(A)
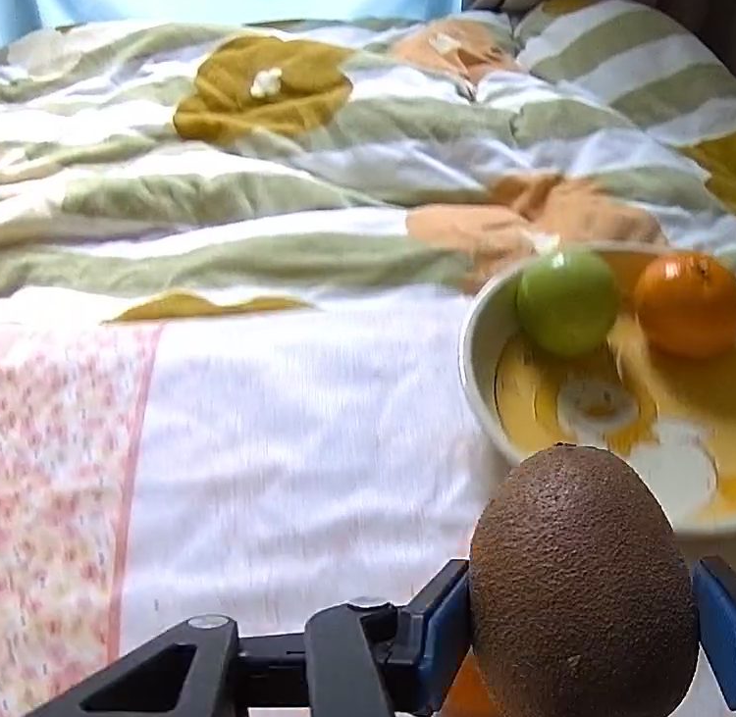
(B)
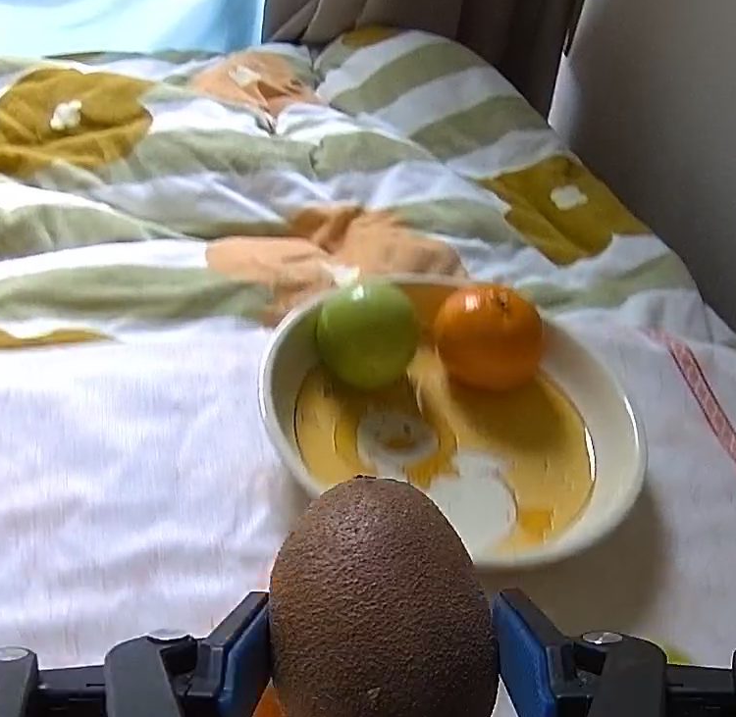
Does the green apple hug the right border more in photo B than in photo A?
No
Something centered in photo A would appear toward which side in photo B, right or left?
Left
